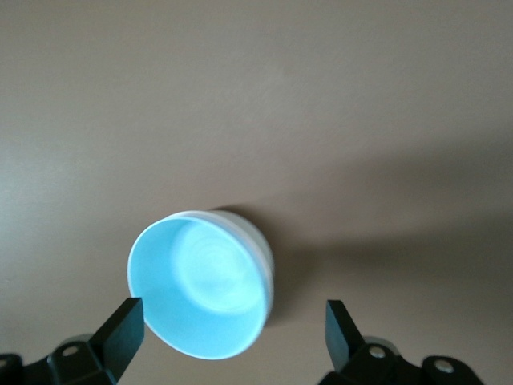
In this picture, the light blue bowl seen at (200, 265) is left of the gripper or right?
Left
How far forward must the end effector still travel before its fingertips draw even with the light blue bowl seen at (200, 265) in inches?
4.7 inches
